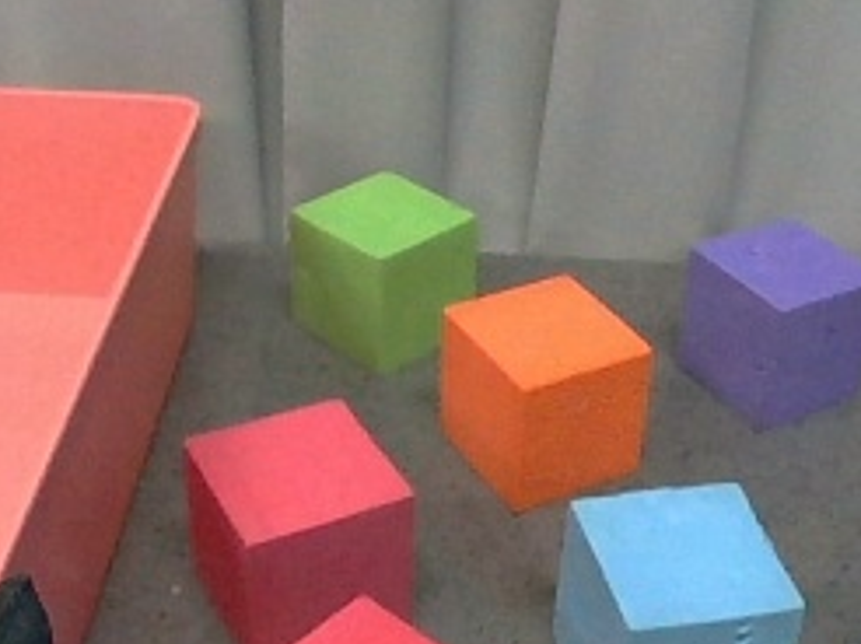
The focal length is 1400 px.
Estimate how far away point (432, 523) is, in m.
0.545
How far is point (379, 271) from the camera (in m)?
0.596
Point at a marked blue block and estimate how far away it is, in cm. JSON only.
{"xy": [680, 617], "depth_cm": 42.2}
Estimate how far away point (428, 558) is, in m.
0.527
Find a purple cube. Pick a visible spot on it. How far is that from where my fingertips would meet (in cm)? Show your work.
Where the fingertips would meet: pixel (636, 631), depth ≈ 10.2 cm
Purple cube: pixel (782, 306), depth ≈ 57.8 cm
Forward = object depth - fingertip depth = 57.8 - 10.2 = 47.6 cm
Right of the fingertips ≈ 10.8 cm
Down from the fingertips ≈ -4.8 cm
Total distance = sqrt(forward^2 + right^2 + down^2) = sqrt(47.6^2 + 10.8^2 + (-4.8)^2) = 49.0 cm
